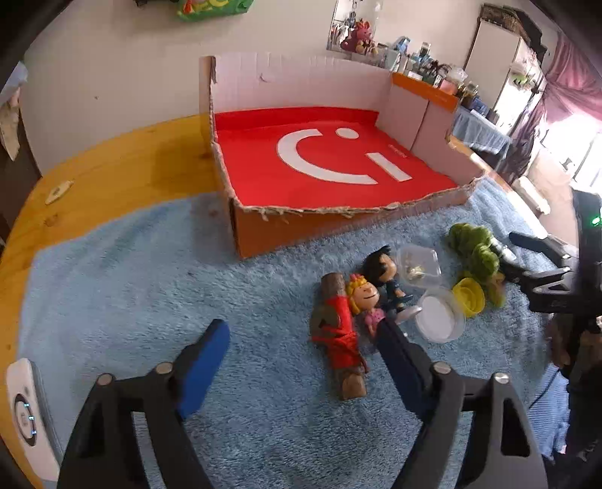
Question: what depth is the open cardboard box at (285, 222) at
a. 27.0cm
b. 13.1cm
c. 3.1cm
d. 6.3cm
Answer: b

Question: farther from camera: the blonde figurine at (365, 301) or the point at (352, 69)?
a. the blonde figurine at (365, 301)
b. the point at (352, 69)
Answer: b

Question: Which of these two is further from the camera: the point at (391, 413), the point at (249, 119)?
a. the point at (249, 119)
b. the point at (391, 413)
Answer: a

